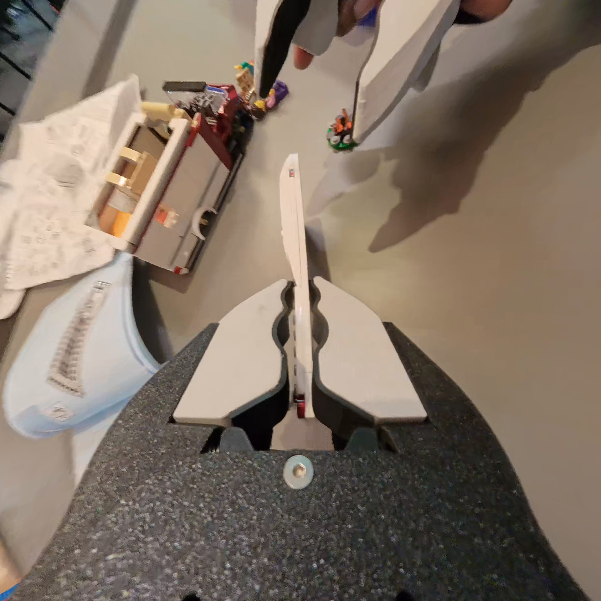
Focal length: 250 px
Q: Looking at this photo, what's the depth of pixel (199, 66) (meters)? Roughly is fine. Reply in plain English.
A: It's 0.31 meters away.
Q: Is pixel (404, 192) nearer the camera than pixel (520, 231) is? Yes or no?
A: no
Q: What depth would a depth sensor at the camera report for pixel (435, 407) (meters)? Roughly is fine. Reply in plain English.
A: The camera is 0.07 meters from pixel (435, 407).
